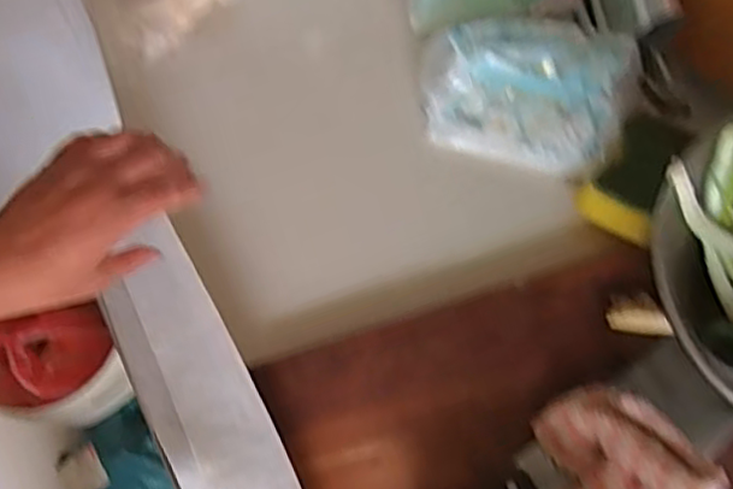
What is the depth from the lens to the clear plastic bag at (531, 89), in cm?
57.8
